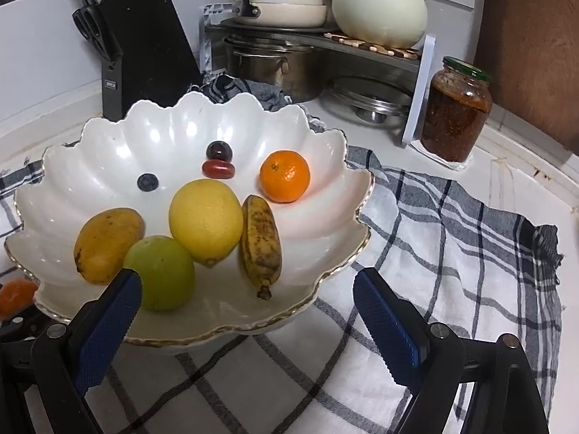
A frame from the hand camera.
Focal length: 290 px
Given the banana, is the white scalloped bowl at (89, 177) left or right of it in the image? Left
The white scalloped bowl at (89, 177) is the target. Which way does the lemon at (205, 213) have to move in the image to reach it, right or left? Left
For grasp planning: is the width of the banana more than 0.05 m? No
